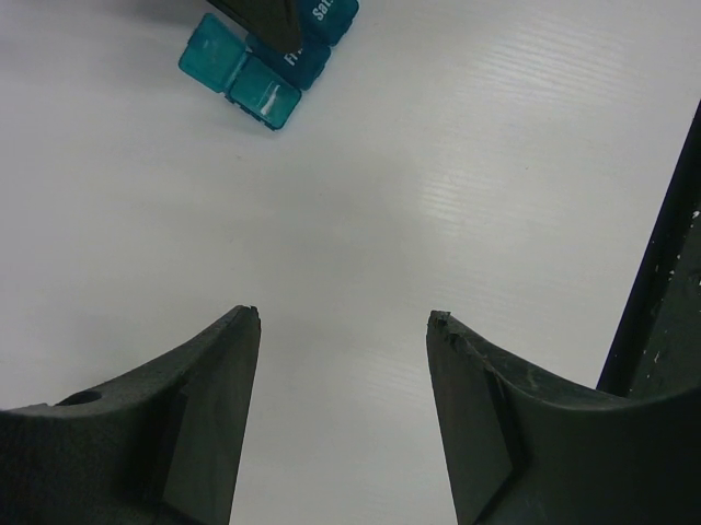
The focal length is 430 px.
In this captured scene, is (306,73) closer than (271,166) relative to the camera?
Yes

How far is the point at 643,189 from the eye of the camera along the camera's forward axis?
0.254 metres

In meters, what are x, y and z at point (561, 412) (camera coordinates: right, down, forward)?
(0.028, 0.020, 0.057)

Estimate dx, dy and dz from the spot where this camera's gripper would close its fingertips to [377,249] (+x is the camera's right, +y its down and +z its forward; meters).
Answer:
(0.020, -0.028, 0.122)

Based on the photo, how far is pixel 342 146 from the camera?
10.33 inches

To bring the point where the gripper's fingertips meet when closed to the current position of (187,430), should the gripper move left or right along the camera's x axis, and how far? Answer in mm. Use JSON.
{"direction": "left", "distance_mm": 29}

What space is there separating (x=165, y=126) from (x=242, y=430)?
0.214m

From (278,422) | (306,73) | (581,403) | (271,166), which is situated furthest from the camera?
(278,422)

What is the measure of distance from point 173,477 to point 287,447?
23.9 cm

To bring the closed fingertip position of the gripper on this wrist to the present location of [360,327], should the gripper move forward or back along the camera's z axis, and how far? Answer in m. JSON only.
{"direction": "forward", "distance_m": 0.131}

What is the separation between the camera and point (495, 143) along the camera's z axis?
0.839 ft

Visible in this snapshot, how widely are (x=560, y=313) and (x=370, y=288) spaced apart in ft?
0.394

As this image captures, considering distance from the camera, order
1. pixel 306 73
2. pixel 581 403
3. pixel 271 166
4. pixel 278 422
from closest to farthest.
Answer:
pixel 581 403 < pixel 306 73 < pixel 271 166 < pixel 278 422

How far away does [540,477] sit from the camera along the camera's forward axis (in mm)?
64

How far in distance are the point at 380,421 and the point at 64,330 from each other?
0.747 feet

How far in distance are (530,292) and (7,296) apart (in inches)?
13.86

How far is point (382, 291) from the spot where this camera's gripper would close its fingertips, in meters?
0.128

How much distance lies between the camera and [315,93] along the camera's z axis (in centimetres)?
25.8

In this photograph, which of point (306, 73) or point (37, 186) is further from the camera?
point (37, 186)

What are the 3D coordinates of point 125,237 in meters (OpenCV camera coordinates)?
(-0.149, -0.018, 0.282)

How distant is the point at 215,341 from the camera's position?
0.108m

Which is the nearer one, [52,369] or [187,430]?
[187,430]

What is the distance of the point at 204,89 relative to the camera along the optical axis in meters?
0.263

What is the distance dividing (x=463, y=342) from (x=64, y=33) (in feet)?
1.001

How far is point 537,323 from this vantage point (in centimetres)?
27.1

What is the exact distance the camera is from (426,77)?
9.93 inches

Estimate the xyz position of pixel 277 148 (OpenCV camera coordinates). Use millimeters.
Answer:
(-46, -72, 265)
